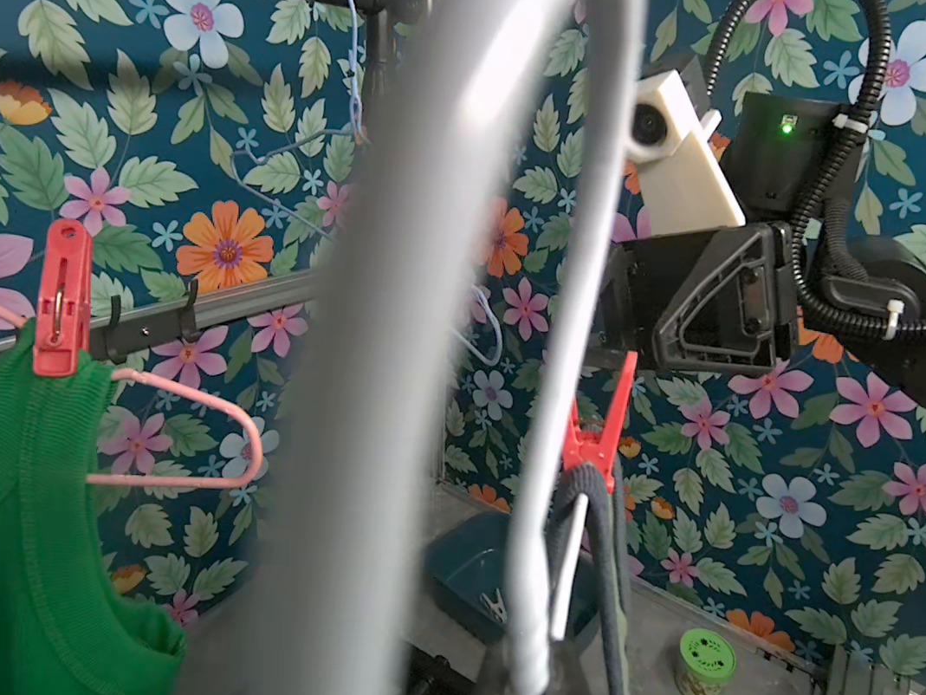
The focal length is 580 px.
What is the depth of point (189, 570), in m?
0.771
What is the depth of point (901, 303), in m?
0.326
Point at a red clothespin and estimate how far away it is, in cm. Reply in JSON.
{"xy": [62, 300], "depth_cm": 22.1}
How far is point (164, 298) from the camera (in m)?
0.663
